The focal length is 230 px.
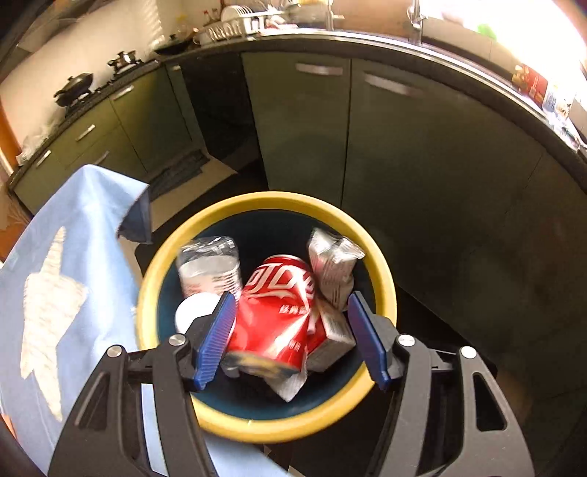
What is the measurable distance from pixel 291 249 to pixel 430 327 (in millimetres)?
728

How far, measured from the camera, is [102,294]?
5.56 inches

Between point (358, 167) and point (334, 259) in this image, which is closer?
point (334, 259)

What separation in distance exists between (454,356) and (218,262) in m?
0.191

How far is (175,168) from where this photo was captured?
55.26 inches

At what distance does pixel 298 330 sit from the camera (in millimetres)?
172

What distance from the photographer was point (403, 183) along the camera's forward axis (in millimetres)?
464

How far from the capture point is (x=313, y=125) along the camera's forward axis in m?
0.550

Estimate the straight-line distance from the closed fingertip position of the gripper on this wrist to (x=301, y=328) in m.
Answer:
0.058

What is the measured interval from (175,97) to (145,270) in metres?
1.084

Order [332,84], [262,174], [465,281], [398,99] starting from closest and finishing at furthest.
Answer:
[398,99] → [332,84] → [465,281] → [262,174]

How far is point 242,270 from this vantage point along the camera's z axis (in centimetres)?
27.7

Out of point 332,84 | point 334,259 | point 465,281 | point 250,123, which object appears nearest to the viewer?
point 334,259

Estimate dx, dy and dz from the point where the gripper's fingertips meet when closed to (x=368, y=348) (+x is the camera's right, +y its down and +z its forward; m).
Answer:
(0.031, 0.008, -0.049)

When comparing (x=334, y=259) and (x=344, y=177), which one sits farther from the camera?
(x=344, y=177)

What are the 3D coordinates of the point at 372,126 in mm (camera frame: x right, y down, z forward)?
(178, -246, 422)

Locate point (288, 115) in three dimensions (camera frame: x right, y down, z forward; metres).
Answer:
(-0.006, -0.367, 0.589)

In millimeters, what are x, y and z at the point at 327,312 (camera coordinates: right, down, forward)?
(35, 69, 207)

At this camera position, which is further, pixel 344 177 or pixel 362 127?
pixel 344 177

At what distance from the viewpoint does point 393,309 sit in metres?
0.151

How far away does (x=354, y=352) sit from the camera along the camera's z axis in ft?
0.588

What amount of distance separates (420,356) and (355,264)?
141 mm

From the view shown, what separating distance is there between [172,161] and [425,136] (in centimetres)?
156.7

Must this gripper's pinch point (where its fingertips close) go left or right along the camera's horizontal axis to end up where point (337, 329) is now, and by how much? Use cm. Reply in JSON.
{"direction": "right", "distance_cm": 4.1}

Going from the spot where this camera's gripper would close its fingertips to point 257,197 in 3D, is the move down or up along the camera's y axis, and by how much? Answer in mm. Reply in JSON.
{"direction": "up", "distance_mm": 80}

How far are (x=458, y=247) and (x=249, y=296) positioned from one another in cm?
50.2

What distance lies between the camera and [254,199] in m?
0.229
